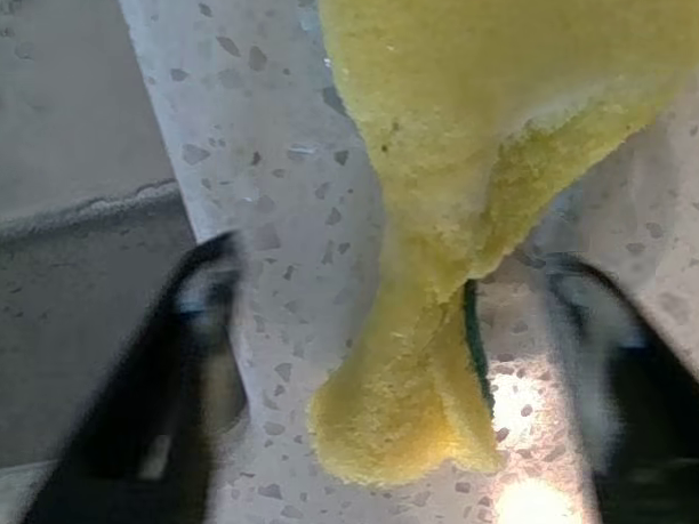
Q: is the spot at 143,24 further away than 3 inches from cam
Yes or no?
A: Yes
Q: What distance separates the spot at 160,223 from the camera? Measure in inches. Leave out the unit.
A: 12.8
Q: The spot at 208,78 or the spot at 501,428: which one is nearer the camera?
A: spot at 208,78
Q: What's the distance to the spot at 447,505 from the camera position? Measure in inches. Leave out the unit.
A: 5.9
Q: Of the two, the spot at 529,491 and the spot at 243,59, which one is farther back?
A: spot at 529,491
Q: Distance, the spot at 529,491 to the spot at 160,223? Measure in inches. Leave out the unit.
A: 8.8
